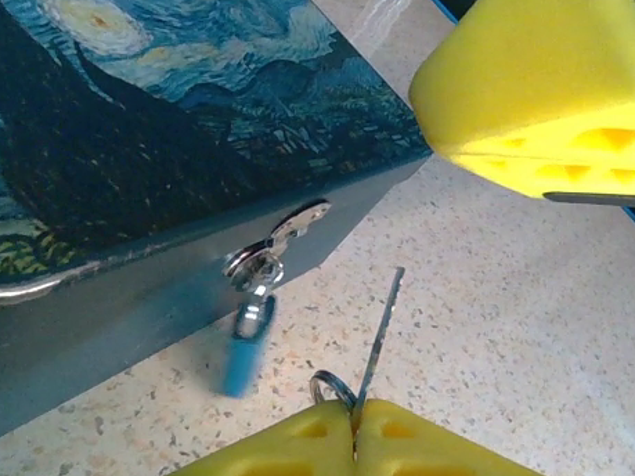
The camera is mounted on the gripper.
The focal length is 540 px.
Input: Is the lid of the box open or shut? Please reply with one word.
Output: Shut
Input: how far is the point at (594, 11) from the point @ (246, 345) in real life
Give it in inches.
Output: ~5.2 inches.
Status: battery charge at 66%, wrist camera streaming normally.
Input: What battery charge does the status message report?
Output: 66%
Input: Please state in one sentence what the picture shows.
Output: A dark box with a swirling blue painting on its lid sits on a speckled surface with a key in its front lock, while yellow gripper fingers are visible at the edges of the view.
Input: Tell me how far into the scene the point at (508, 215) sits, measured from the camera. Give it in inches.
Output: ~15.7 inches.
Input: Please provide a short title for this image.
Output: Painted Lockbox and Yellow Gripper
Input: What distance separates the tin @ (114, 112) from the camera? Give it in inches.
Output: ~4.4 inches.
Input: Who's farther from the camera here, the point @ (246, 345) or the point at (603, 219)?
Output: The point at (603, 219).
